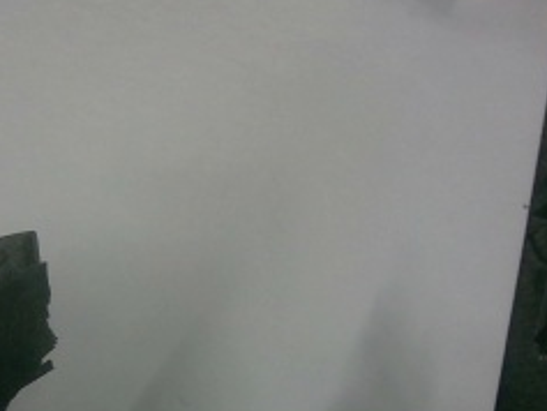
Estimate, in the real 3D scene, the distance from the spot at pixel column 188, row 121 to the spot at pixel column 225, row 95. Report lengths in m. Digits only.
0.022
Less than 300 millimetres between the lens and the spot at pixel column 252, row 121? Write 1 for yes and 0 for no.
1
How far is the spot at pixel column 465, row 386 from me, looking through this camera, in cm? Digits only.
14.1
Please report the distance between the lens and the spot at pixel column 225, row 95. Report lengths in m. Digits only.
0.201
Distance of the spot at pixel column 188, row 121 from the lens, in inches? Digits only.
7.4
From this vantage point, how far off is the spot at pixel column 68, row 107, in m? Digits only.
0.181
